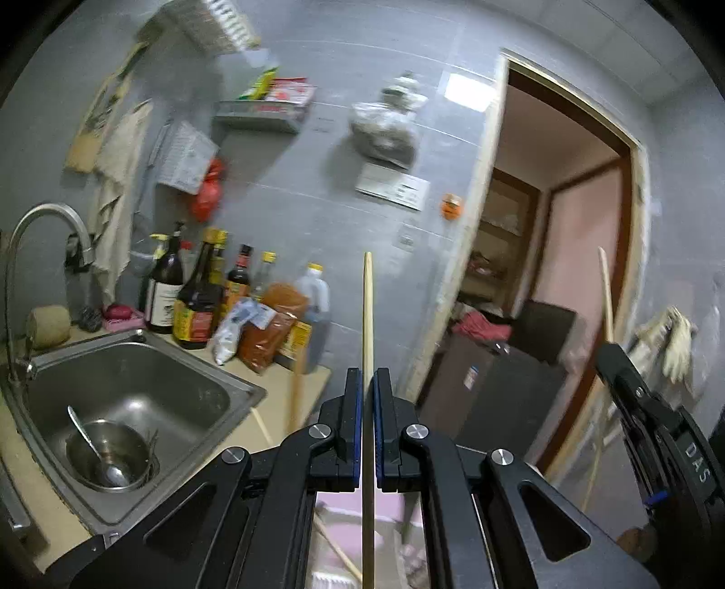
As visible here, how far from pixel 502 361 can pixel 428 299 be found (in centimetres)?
60.3

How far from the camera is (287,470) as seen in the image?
63mm

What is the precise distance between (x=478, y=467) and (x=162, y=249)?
0.754 metres

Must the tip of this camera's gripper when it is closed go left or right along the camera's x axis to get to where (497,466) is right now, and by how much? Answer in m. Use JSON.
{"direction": "right", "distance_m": 0.037}

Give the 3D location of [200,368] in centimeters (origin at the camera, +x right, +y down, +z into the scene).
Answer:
(-32.4, 12.4, 47.3)

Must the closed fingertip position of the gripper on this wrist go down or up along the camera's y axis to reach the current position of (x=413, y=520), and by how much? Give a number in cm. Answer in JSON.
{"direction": "down", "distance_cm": 11.9}

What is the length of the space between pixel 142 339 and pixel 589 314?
66.21 inches

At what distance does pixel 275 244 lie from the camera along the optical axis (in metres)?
0.697

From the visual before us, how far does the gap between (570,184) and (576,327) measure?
102.2cm

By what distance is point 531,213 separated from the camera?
5.830ft

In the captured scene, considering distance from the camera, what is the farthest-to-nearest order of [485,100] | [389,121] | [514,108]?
1. [514,108]
2. [485,100]
3. [389,121]

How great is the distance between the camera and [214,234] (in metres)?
0.518

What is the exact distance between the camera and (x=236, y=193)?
0.689 m

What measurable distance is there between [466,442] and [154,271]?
4.342 ft

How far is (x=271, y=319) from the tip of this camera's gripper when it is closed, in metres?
0.494

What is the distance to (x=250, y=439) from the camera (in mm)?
345

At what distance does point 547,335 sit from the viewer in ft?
3.975

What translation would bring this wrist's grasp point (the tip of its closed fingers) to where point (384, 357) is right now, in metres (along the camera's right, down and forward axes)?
(0.053, 0.101, 0.585)

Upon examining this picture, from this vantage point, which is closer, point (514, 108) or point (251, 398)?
point (251, 398)

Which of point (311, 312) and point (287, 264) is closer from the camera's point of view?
point (311, 312)

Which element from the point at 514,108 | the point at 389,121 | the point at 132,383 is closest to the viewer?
the point at 132,383

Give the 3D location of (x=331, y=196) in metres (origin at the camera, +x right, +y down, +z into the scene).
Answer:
(-0.082, -0.280, 0.676)

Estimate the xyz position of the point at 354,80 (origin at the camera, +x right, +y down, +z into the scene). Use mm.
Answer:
(-29, -673, 632)

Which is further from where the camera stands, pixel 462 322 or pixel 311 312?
pixel 462 322

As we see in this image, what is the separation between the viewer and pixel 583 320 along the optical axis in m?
1.056

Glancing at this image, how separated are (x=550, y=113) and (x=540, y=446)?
1.896 metres

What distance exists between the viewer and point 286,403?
482mm
